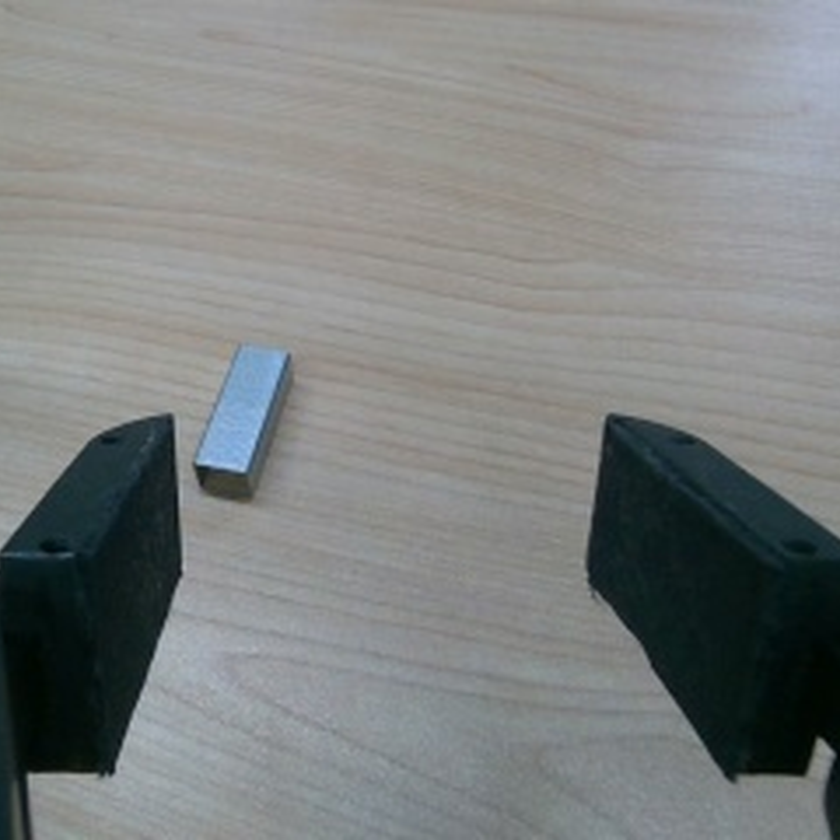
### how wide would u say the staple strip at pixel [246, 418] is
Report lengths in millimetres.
about 14 mm

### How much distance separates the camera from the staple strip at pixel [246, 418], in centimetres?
about 17.0 cm

